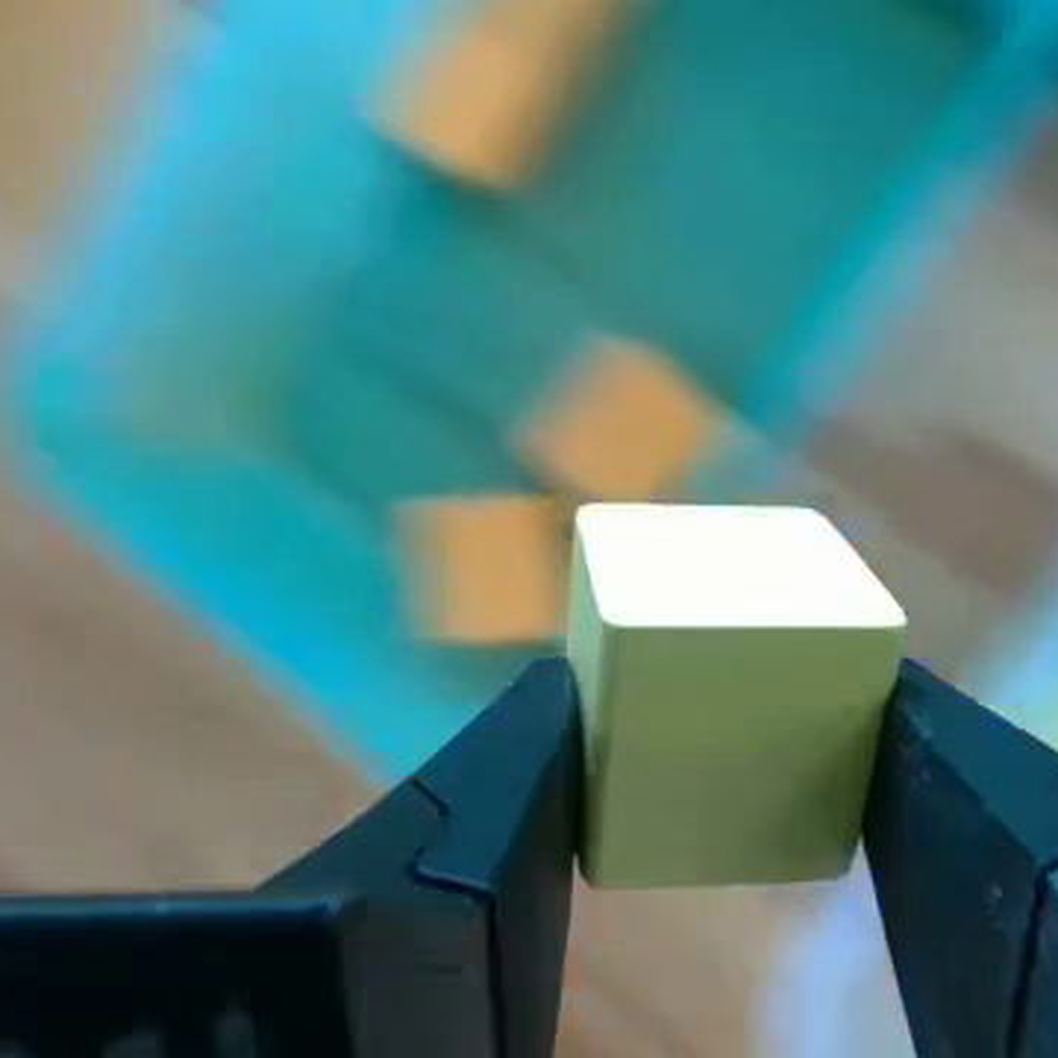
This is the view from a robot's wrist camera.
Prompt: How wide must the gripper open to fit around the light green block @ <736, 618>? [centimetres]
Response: 2.7 cm

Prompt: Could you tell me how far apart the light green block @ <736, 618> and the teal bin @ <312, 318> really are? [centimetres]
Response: 18.8 cm

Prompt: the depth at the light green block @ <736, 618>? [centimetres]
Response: 8.3 cm

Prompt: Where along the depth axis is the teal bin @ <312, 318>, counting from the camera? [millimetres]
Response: 238 mm

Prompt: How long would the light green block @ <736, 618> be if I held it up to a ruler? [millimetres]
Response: 38 mm

